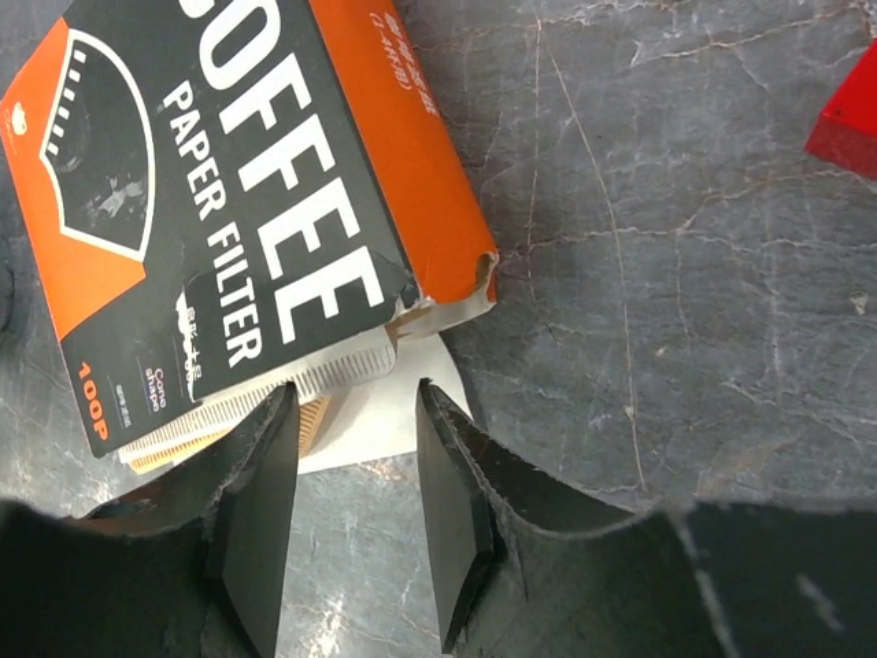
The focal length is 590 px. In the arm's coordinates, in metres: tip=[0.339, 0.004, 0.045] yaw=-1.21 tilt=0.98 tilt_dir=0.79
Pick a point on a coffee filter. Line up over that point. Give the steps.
Coffee filter: pixel (381, 428)
Spot straight below the gripper: (356, 397)
Gap right in the picture ≈ -0.015 m (as if seen from straight overhead; perspective puts the point's pixel right of the landing spot)
Gap up in the picture ≈ -0.016 m
Picture right, in the arm's axes = (cos(yaw), sin(yaw)) = (cos(-1.21), sin(-1.21)) = (0.353, -0.936)
Picture up, in the arm's axes = (-sin(yaw), cos(yaw)) = (0.936, 0.353)
Move = gap right × picture right + gap up × picture up = -0.015 × (0.353, -0.936) + (-0.016) × (0.936, 0.353) = (-0.020, 0.008) m
New position = tip + move = (0.339, 0.004) + (-0.020, 0.008) = (0.319, 0.012) m
Distance to move = √((-0.020)² + 0.008²) = 0.022 m
Lined up already (within 0.02 m)? 0.022 ≥ 0.02, so no
